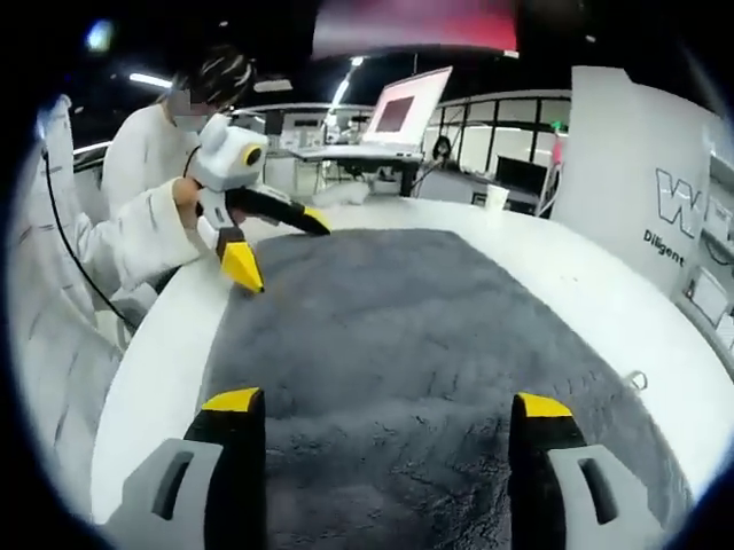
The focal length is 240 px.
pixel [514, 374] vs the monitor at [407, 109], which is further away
It would be the monitor at [407, 109].

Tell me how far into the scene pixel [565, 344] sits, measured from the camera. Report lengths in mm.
Estimated at 179mm.

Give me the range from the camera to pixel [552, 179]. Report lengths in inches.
75.2in, roughly.

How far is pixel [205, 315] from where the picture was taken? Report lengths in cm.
Its depth is about 17.4cm.

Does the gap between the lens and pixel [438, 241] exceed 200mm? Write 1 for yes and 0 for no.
1

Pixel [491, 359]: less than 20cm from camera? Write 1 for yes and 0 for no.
1

